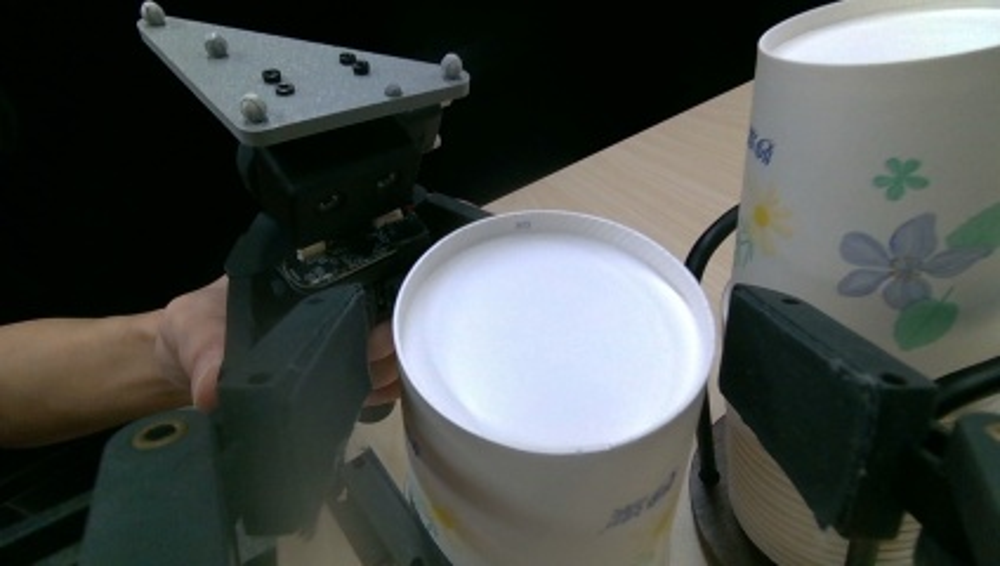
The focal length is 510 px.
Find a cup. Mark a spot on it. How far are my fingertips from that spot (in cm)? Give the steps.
Where the fingertips would meet: pixel (539, 312), depth ≈ 11.2 cm
Cup: pixel (553, 321), depth ≈ 8.7 cm
Forward = object depth - fingertip depth = 8.7 - 11.2 = -2.5 cm
Right of the fingertips ≈ 0.0 cm
Down from the fingertips ≈ 0.0 cm
Straight-line distance = sqrt(forward^2 + right^2 + down^2) = sqrt((-2.5)^2 + 0.0^2 + 0.0^2) = 2.5 cm
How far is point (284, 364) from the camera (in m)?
0.066
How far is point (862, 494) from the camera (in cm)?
6.5
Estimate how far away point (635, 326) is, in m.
0.086
